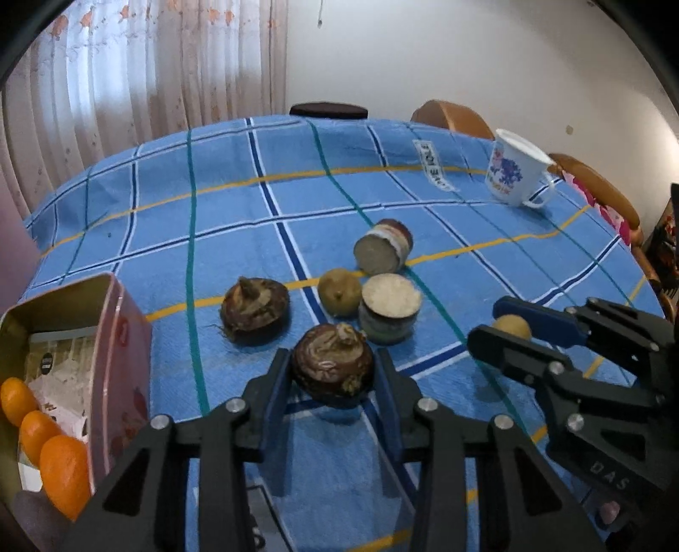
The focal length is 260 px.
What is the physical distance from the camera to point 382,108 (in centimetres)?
190.4

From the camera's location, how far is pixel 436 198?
274 mm

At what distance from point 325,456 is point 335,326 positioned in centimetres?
6.2

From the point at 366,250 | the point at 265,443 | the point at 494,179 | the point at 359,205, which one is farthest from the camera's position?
the point at 494,179

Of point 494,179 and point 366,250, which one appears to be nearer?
point 366,250

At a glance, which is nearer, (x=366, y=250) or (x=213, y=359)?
(x=213, y=359)

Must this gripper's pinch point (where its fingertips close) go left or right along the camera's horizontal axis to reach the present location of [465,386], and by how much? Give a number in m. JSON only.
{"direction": "right", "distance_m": 0.077}

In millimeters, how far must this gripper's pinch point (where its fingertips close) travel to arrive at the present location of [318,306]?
39

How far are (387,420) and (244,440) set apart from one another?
1.90 inches

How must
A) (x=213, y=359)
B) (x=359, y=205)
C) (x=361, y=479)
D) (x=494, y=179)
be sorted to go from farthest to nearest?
1. (x=494, y=179)
2. (x=359, y=205)
3. (x=213, y=359)
4. (x=361, y=479)

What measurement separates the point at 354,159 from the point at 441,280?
0.639 ft

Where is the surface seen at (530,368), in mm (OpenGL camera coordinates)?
(81, -32, -80)

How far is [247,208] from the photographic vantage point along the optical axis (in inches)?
9.02

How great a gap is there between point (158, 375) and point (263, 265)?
10.3 cm

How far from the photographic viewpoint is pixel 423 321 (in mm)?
158

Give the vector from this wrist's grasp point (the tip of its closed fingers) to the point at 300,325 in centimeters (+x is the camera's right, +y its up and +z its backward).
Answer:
(-1.8, 1.4, -1.8)

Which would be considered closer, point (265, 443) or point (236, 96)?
point (265, 443)

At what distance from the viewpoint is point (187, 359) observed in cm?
12.6

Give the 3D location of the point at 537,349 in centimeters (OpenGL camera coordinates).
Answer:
(8.6, -2.5, -8.2)

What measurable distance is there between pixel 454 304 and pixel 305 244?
119 mm

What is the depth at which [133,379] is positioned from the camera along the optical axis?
0.098 m

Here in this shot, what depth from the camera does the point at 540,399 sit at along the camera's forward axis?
2.83 inches

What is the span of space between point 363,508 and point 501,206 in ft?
1.233

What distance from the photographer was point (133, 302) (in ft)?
0.397

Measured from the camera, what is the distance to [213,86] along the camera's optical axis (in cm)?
102.9

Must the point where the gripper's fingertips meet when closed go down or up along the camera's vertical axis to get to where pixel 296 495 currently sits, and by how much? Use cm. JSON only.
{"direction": "down", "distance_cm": 5.5}

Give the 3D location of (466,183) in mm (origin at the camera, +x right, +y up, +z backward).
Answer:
(200, 160, -325)
